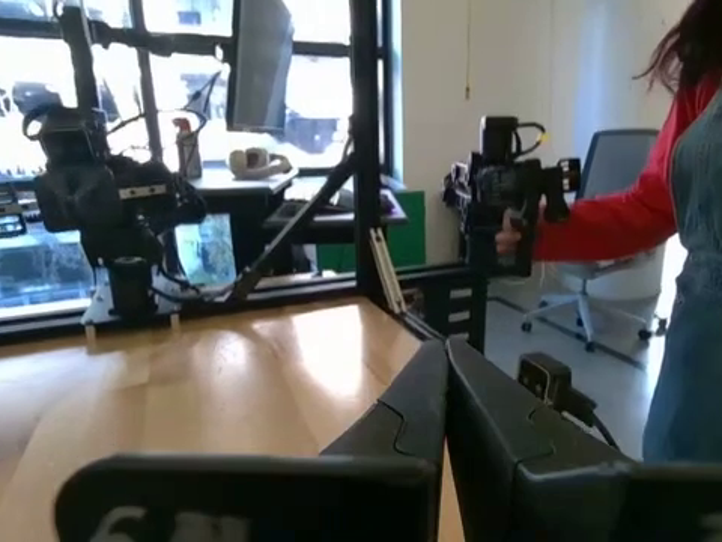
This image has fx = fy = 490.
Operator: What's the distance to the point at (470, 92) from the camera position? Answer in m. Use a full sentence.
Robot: The camera sees the point at (470, 92) at a depth of 2.965 metres.
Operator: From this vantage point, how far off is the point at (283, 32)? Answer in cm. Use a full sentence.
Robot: Along the camera's viewing axis, the point at (283, 32) is 129.9 centimetres out.
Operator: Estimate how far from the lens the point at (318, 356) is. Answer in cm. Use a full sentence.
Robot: The point at (318, 356) sits 60.7 centimetres from the camera.
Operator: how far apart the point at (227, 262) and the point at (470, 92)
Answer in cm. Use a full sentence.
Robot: The Euclidean distance from the point at (227, 262) to the point at (470, 92) measures 227.8 centimetres.
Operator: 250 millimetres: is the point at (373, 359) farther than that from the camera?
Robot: Yes
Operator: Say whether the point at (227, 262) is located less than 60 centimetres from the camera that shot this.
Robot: No
